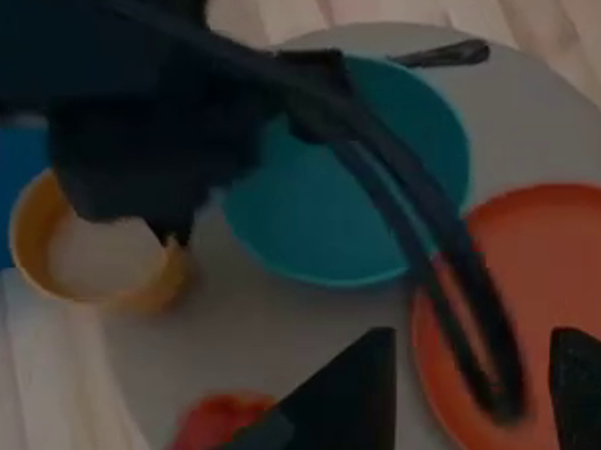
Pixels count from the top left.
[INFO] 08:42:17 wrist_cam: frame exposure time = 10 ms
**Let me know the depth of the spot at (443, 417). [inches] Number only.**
14.5

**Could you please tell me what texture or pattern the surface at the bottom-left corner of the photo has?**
It looks like pale wood with visible plank lines.

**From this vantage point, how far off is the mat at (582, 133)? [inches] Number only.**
17.4

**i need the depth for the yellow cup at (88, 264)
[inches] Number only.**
15.4

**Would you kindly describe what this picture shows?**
A dark, blurry gripper is seen above a round grey surface holding a teal dish, an orange-red plate, a yellow-orange round container and a utensil, with a red object partly visible at the bottom.

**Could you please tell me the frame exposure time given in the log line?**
The frame exposure time is 10 ms.

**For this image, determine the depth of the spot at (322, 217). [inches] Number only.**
16.7

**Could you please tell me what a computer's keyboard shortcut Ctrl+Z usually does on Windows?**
It usually undoes the last action.

